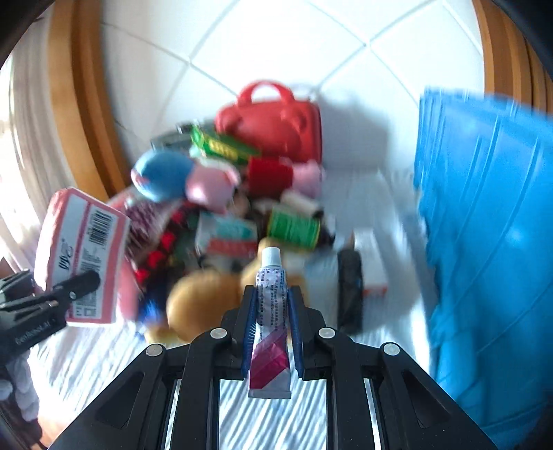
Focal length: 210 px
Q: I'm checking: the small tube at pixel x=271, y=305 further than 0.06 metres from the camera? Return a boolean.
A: True
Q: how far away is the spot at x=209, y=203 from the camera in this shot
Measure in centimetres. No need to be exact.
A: About 34 centimetres.
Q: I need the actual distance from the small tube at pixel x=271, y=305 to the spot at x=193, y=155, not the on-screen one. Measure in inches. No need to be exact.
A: About 21 inches.
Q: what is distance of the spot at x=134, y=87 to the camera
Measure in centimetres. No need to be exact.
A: About 58 centimetres.
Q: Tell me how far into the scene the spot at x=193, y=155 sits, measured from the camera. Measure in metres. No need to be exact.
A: About 0.53 metres.
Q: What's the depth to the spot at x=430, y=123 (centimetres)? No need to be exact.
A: About 25 centimetres.
